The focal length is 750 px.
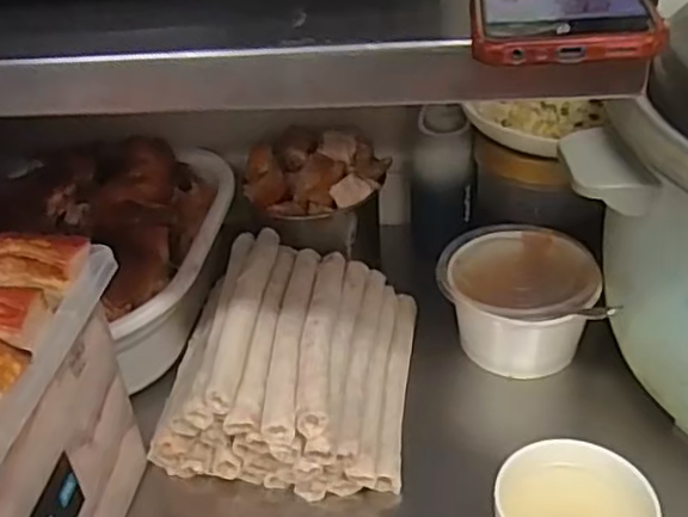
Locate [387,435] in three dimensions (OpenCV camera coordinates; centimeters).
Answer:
(3.6, 14.6, 61.8)

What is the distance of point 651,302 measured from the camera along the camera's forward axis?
1.860 ft

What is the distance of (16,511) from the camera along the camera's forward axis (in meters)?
0.43

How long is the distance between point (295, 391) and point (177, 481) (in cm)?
15.1

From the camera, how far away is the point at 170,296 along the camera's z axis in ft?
2.12

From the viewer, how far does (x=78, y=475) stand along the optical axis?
514 millimetres

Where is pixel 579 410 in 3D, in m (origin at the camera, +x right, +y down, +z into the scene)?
(0.225, 0.145, 0.720)

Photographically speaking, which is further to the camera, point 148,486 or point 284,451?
point 148,486

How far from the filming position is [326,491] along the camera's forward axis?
602 millimetres

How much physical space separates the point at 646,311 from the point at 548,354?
0.14 meters

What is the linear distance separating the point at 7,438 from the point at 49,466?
7.4 centimetres

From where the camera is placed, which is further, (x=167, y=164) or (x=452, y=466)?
(x=167, y=164)

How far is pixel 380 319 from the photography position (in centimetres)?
70.8

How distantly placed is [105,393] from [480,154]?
0.43 m

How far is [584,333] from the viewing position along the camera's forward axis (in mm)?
724

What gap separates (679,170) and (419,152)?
0.34 metres

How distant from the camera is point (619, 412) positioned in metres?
0.69

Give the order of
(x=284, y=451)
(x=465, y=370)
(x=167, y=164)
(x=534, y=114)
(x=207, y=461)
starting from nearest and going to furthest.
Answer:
(x=284, y=451)
(x=207, y=461)
(x=534, y=114)
(x=465, y=370)
(x=167, y=164)

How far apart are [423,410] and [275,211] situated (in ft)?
0.81

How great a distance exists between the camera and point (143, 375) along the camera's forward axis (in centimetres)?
68.6

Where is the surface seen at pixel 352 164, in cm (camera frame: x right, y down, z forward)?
(0.9, -10.0, 79.3)

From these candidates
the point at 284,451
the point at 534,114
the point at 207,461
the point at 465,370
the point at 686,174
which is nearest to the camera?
the point at 686,174

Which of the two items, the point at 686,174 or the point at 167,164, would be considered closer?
the point at 686,174
